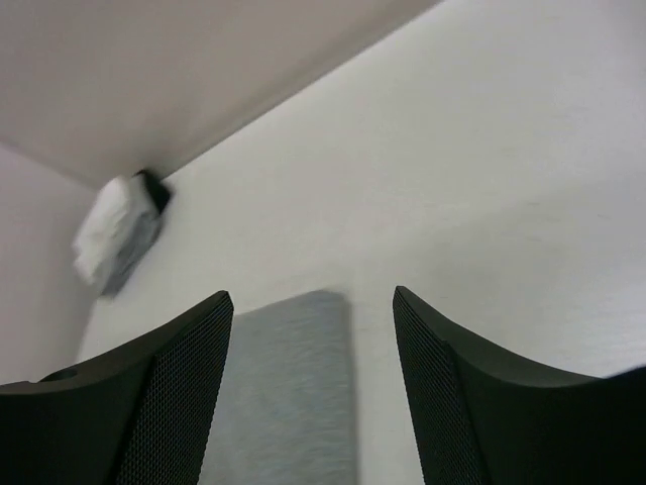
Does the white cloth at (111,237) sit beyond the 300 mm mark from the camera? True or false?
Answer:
true
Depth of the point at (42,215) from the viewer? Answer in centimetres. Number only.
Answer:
79.5
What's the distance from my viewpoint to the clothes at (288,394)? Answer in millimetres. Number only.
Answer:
375
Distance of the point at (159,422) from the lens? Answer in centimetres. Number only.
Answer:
8.6
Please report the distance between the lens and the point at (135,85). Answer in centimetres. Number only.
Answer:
63.1
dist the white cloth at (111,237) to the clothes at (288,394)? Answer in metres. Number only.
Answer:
0.484
